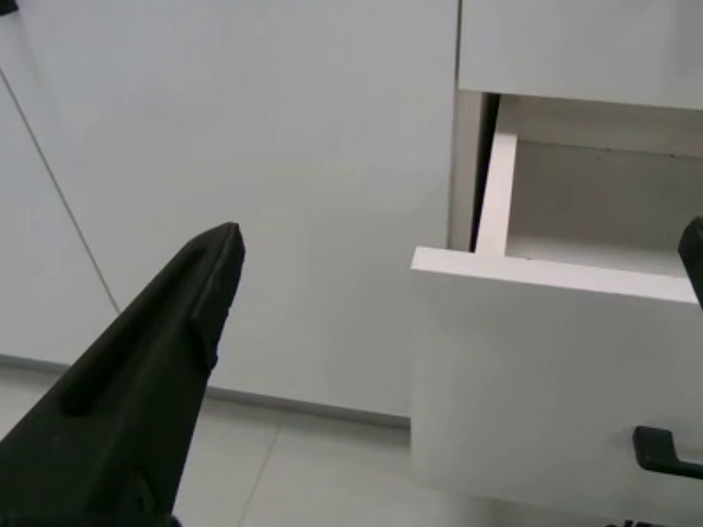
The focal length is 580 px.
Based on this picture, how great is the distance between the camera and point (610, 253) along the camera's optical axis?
522 millimetres

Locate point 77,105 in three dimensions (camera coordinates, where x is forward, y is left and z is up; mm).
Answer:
(511, 223, 130)

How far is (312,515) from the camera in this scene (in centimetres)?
67.6

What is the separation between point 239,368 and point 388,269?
0.828 feet

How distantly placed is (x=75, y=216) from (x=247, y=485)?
361 mm

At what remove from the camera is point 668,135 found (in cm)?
61.6

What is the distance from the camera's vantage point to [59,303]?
0.696m

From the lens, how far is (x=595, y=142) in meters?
0.640

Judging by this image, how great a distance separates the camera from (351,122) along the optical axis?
0.451 metres

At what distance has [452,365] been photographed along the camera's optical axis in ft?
1.035

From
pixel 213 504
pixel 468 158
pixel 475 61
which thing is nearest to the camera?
pixel 475 61

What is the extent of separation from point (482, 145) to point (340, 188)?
0.122m

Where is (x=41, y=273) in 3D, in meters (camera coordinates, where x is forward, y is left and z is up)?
(0.670, 0.329, -0.011)

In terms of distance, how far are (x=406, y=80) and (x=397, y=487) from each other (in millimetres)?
483

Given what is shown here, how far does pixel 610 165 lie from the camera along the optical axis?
619 mm

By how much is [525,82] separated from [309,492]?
52.7cm

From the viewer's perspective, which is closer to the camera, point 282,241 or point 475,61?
point 475,61

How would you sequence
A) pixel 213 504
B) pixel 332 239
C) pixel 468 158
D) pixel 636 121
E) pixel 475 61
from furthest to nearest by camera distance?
pixel 213 504 → pixel 636 121 → pixel 332 239 → pixel 468 158 → pixel 475 61

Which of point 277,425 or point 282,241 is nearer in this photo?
point 282,241

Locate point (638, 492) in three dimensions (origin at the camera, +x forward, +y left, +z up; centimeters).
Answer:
(36.4, -19.2, -15.4)

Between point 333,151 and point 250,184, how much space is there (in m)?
0.088

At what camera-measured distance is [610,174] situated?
60.8cm

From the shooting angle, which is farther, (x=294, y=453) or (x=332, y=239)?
(x=294, y=453)
